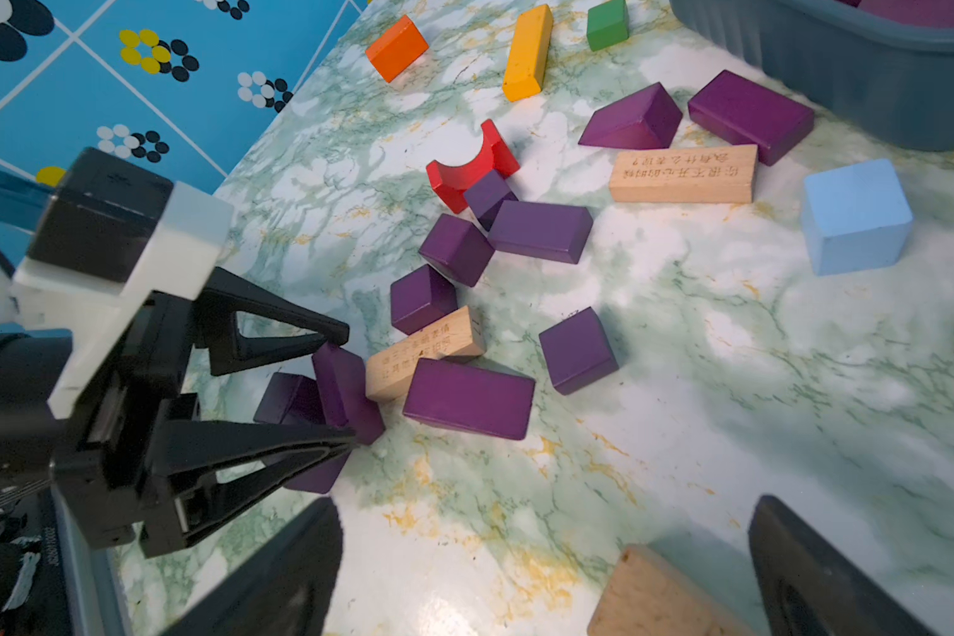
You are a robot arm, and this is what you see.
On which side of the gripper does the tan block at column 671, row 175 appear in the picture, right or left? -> right
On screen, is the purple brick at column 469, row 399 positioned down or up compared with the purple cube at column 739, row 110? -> down
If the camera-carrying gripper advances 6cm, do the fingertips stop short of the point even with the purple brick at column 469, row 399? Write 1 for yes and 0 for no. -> 1
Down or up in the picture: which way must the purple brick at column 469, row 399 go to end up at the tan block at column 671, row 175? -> up
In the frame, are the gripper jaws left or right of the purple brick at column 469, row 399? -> right
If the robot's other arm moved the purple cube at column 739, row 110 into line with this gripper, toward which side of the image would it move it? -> left
